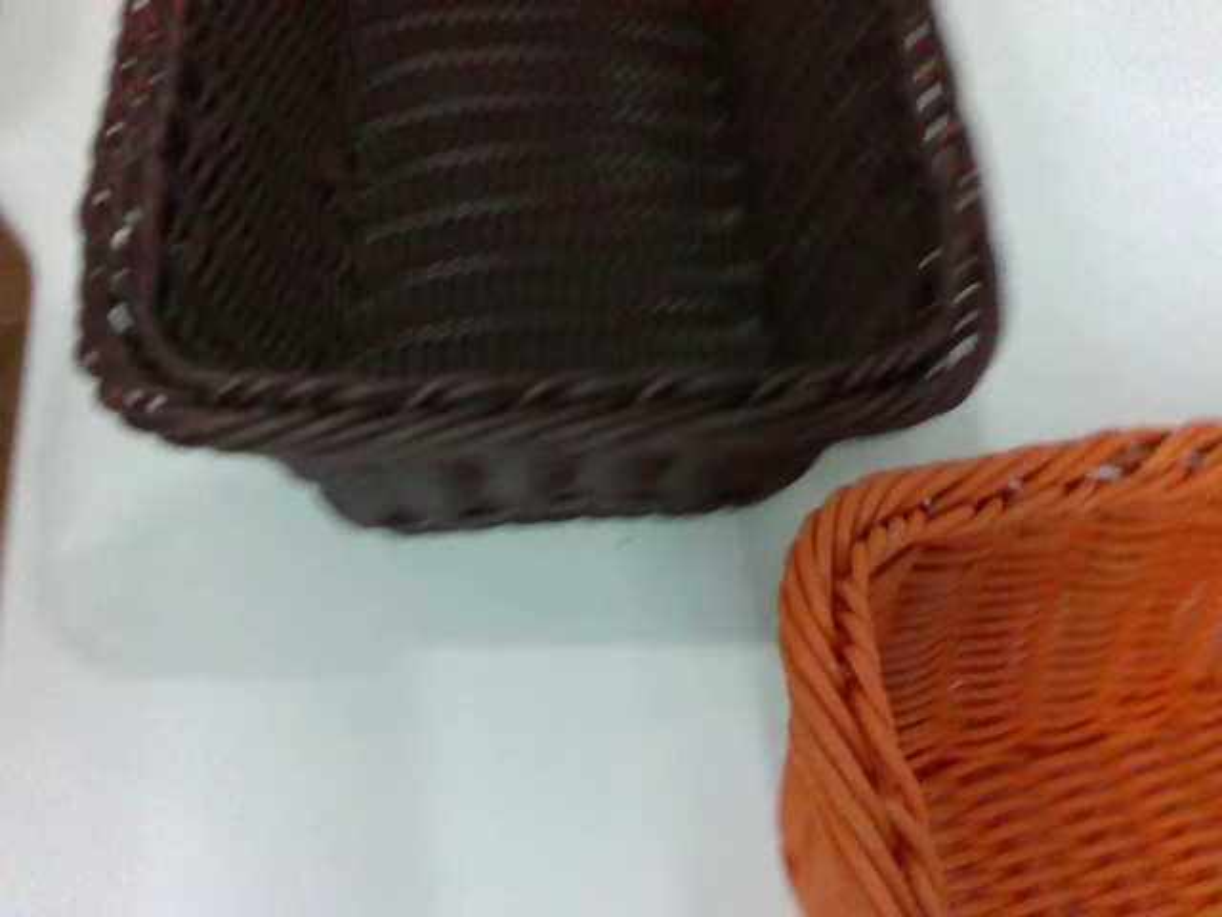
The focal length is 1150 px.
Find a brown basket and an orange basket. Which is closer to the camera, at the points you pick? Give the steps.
Brown basket: at (485, 262), depth ≈ 37.9 cm
Orange basket: at (1037, 763), depth ≈ 33.1 cm
Depths: 33.1 < 37.9
Closer: orange basket
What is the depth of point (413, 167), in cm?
39.3
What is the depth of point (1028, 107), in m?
0.443
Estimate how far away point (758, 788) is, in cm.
33.1
